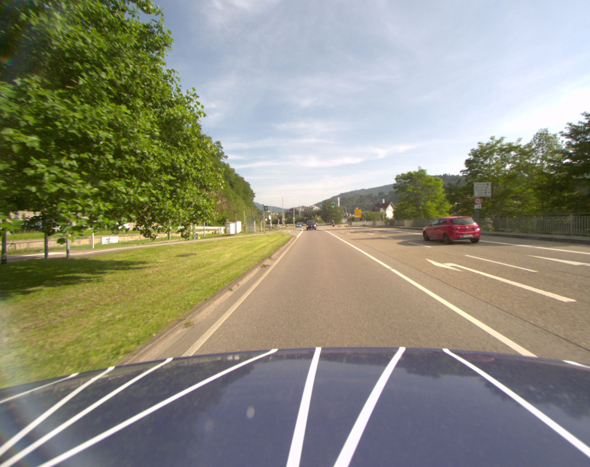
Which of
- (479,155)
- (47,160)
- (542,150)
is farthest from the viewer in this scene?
(479,155)

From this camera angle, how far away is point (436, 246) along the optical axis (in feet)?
41.1

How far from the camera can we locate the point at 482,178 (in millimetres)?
28870

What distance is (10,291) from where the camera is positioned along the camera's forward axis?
7987 millimetres

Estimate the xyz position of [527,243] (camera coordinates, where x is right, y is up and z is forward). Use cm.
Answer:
(1195, -55, 1158)

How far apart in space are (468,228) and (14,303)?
15.1m

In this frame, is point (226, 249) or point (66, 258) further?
point (226, 249)

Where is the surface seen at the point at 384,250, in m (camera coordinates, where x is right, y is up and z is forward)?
(4.77, -0.87, 12.65)

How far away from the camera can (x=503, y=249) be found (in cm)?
1047

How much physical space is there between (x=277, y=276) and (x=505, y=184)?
30.2 metres

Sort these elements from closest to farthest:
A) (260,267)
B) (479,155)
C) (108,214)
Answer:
(108,214)
(260,267)
(479,155)

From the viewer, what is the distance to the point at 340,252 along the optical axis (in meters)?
12.7

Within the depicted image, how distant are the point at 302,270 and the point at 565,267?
7.95 m

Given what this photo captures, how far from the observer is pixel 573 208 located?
49.9 feet

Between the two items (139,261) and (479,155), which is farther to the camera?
(479,155)

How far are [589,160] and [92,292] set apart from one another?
27.9 meters

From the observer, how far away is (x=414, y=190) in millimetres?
39867

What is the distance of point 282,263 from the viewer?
10.5 meters

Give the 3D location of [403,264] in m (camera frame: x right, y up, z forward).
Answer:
(3.93, -1.11, 8.57)

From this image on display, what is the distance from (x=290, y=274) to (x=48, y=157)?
19.7ft

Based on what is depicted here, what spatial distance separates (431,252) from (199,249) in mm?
14203

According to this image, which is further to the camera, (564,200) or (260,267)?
(564,200)

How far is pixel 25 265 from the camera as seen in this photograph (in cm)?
1154
